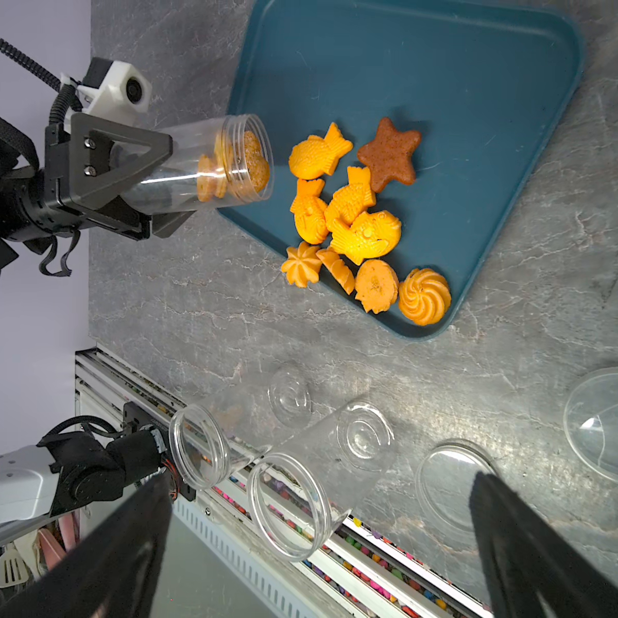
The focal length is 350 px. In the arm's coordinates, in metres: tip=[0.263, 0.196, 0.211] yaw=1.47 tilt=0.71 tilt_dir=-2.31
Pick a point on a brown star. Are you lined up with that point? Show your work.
Brown star: pixel (389, 153)
Where the gripper would land if lowered straight down: (475, 358)
Error right in the image ~ -0.063 m
Error up in the image ~ 0.145 m
Image right, in the arm's axes = (cos(yaw), sin(yaw)) = (cos(1.47), sin(1.47)) = (0.101, 0.995)
Image up, in the arm's axes = (-sin(yaw), cos(yaw)) = (-0.995, 0.101)
Move = error right * image right + error up * image up = -0.063 * (0.101, 0.995) + 0.145 * (-0.995, 0.101) = (-0.151, -0.048) m
New position = tip + move = (0.263, 0.196) + (-0.151, -0.048) = (0.112, 0.148) m
Length of the move = sqrt((-0.151)**2 + (-0.048)**2) = 0.158 m
Lined up (within 0.02 m)? 0.158 >= 0.02, so no
